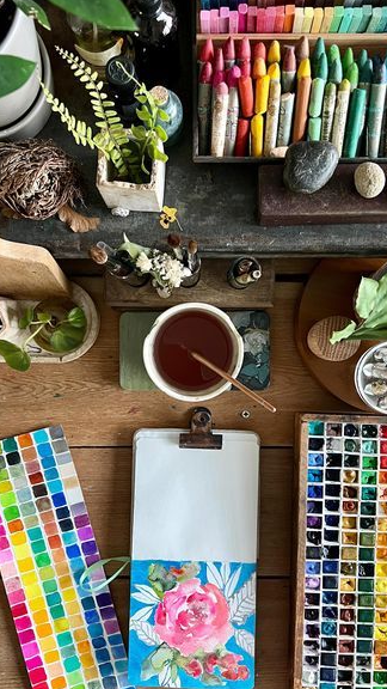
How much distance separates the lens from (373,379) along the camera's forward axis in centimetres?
100

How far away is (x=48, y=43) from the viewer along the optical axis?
100cm

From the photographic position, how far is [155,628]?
1032mm

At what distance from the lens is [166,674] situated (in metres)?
1.03

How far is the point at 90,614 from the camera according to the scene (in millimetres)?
1050

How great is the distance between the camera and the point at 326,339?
101 centimetres

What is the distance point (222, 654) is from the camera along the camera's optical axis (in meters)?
1.02

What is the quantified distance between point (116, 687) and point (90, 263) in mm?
594

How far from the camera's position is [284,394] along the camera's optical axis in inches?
42.1

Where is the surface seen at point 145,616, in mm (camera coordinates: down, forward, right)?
(373, 1035, -66)

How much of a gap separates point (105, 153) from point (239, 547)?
55 centimetres

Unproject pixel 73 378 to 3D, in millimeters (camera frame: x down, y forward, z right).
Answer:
(49, 1085, -172)

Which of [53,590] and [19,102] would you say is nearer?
[19,102]

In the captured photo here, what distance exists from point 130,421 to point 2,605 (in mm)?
317

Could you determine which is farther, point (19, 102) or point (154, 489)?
point (154, 489)

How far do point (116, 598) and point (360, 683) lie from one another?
346mm

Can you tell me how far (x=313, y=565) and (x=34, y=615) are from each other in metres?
0.39

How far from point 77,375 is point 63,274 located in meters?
0.15

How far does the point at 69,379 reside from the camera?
1.08m

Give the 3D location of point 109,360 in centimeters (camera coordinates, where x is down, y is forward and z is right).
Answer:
(2, 109, -12)
